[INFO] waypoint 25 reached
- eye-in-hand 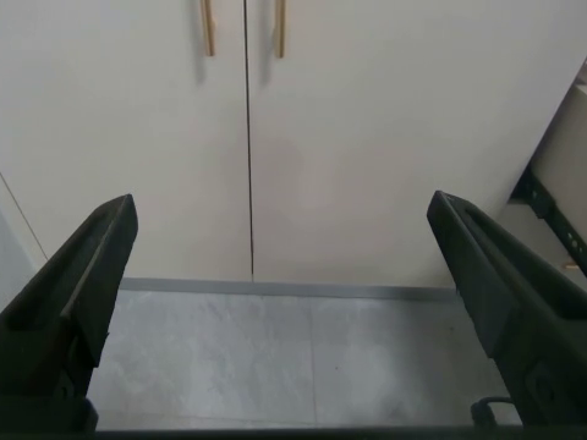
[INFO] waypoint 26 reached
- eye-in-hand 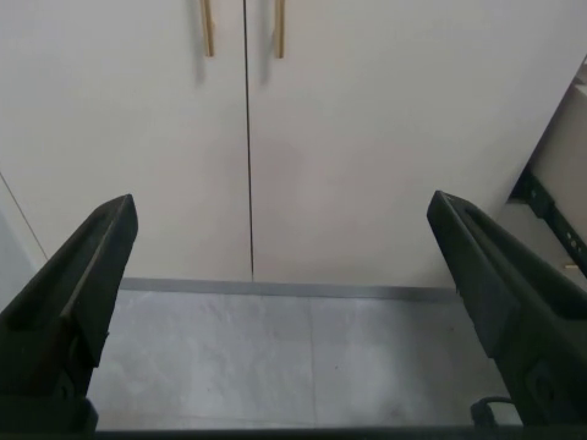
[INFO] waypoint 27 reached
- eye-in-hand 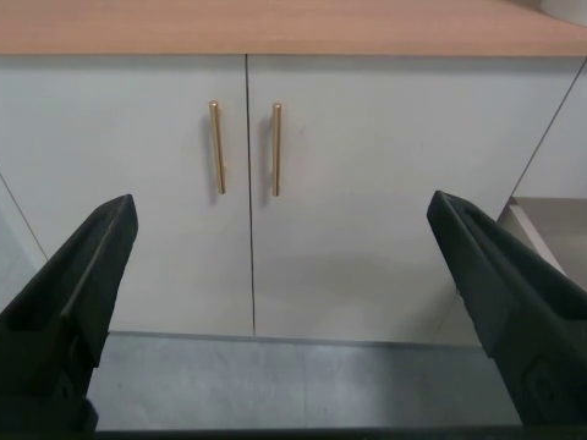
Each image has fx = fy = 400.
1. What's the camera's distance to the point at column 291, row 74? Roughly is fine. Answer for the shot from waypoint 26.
52 centimeters
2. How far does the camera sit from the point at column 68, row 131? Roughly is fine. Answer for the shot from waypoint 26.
57 centimeters
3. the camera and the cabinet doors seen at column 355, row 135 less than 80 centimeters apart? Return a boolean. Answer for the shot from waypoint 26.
True
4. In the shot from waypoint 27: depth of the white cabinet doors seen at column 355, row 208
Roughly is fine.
68 centimeters
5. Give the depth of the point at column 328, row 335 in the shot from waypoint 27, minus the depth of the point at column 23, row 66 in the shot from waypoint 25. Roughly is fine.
47 centimeters
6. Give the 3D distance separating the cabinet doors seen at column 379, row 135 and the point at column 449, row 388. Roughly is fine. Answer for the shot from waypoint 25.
52 centimeters
